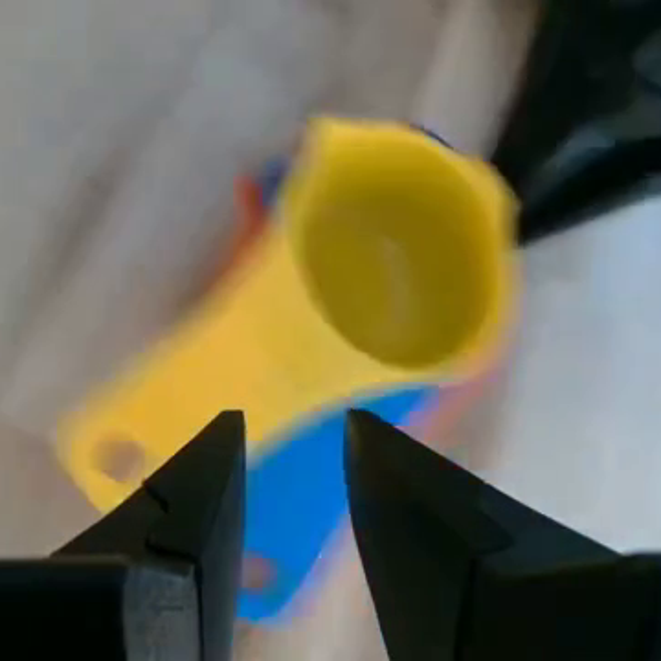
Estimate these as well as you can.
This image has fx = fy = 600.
Q1. Find the offset of the yellow cup at pixel <357, 311> from the fingertip point, expressed in the gripper frame. I need it in meters.
A1. Right: 0.021 m, then up: 0.003 m, then forward: 0.063 m

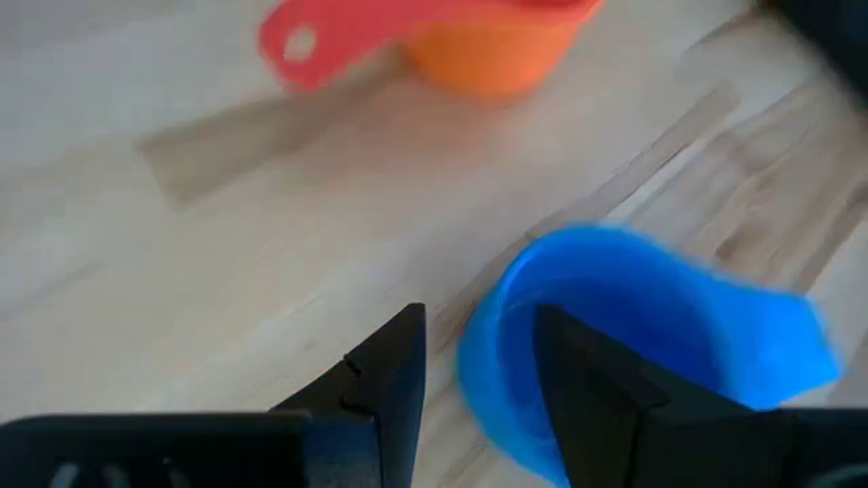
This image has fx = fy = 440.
Q2. Find the offset of the blue cup at pixel <727, 331> from the fingertip point, expressed in the gripper frame. I need it in meters.
A2. Right: 0.075 m, then down: 0.015 m, then forward: 0.018 m

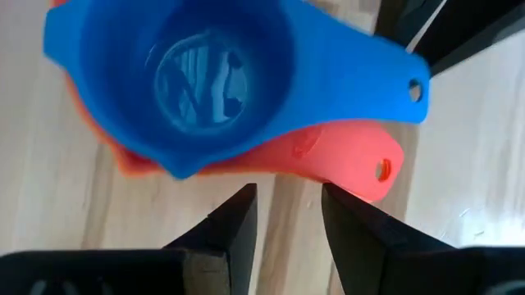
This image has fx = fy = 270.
Q3. Find the offset of the blue measuring cup at pixel <225, 70> from the fingertip point, expressed in the gripper frame. I need it in meters.
A3. Left: 0.028 m, then up: 0.047 m, then forward: 0.020 m

